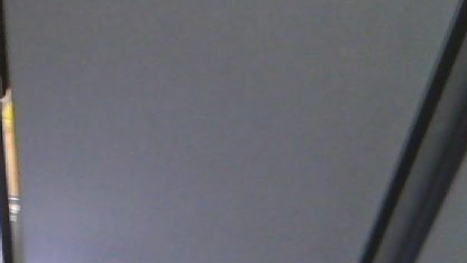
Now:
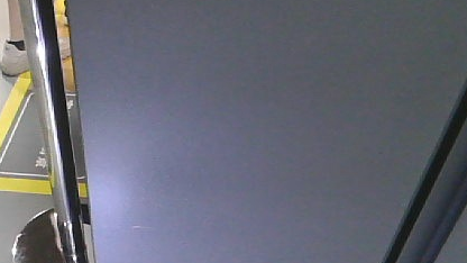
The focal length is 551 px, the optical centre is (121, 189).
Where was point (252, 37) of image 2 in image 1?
[183, 188]
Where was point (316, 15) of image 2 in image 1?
[238, 173]
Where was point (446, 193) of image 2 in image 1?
out of view
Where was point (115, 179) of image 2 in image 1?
out of view
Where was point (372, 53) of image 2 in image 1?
[287, 207]
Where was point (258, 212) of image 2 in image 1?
out of view
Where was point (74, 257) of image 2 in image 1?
out of view
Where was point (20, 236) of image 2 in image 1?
out of view
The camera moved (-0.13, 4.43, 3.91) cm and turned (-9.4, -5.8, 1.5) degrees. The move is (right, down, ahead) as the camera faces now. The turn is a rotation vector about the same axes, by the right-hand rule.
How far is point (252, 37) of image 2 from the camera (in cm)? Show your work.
In image 1: (183, 188)
Lens distortion: small
With the camera's turn undone = (183, 188) rotated by (9.4, 5.8, -1.5) degrees = (241, 93)
Disparity in y = 93 - 37 = 56 px
Pixels from centre = 93 - 189 = -96 px
Depth = (focal length * move down - pixels from centre * move ahead) / disparity = (551 * 4.43 - (-96) * 3.91) / 56 = (2440.93 - (-375.36)) / 56 = 2816.29 / 56 = 50.3 cm
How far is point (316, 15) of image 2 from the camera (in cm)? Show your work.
In image 1: (238, 173)
Lens distortion: small
With the camera's turn undone = (238, 173) rotated by (9.4, 5.8, -1.5) degrees = (299, 75)
Disparity in y = 75 - 15 = 60 px
Pixels from centre = 75 - 189 = -114 px
Depth = (focal length * move down - pixels from centre * move ahead) / disparity = (551 * 4.43 - (-114) * 3.91) / 60 = (2440.93 - (-445.74)) / 60 = 2886.67 / 60 = 48.1 cm
